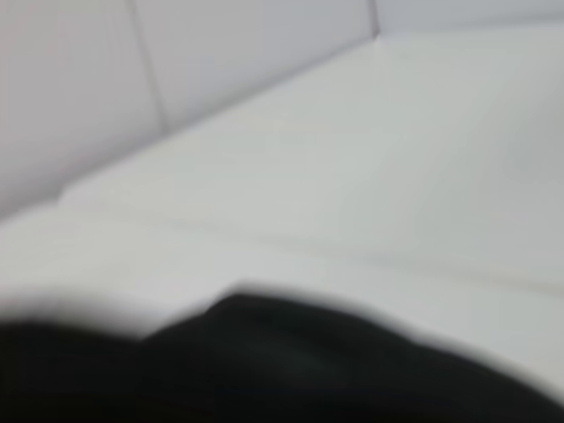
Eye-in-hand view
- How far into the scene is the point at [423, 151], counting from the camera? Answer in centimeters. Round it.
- Approximately 68 centimeters.
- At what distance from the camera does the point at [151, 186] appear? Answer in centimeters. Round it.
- It's roughly 79 centimeters from the lens.
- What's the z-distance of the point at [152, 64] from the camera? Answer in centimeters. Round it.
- It's roughly 89 centimeters from the lens.
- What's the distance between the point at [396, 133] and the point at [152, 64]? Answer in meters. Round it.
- My estimate is 0.32 meters.
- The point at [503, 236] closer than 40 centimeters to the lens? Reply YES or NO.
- NO.
